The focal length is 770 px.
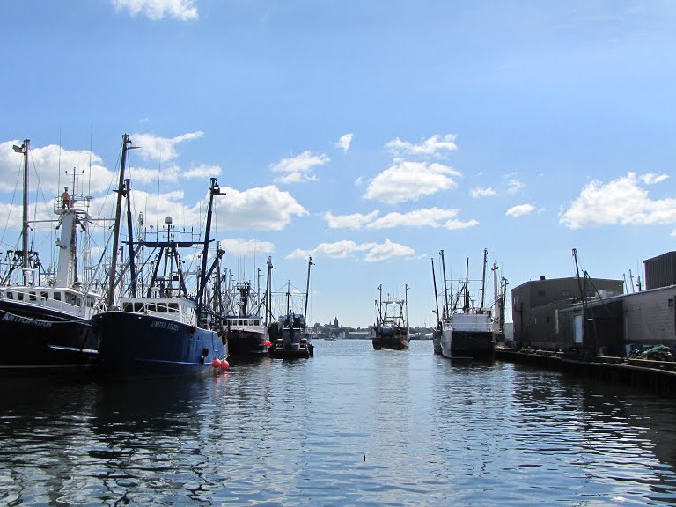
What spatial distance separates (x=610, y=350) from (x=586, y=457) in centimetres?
3875

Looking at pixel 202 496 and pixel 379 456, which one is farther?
pixel 379 456

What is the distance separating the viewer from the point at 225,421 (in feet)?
87.5

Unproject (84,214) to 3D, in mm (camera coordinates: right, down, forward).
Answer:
(-17251, -2669, 51696)

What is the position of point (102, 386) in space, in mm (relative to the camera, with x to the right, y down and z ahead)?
(-12176, 6894, 39245)

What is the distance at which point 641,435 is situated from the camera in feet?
78.0

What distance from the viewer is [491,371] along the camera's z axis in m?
64.5

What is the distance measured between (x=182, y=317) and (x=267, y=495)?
107 feet

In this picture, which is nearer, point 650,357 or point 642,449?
point 642,449

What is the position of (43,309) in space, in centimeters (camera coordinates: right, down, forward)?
(-1695, 322, 4358)

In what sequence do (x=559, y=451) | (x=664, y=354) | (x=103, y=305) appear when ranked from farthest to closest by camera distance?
1. (x=103, y=305)
2. (x=664, y=354)
3. (x=559, y=451)

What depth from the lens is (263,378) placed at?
50855 mm

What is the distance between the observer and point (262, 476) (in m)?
17.0

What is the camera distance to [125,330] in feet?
131

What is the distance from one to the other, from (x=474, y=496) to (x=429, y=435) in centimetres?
870

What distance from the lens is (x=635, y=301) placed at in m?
53.1

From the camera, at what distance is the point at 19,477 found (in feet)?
52.8

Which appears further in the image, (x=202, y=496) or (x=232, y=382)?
(x=232, y=382)

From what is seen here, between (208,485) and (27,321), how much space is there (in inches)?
1217

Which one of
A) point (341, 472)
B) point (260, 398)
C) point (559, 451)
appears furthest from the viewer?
point (260, 398)

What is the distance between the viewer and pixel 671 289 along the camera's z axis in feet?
153

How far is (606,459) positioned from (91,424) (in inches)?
611

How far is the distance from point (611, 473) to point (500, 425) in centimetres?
872
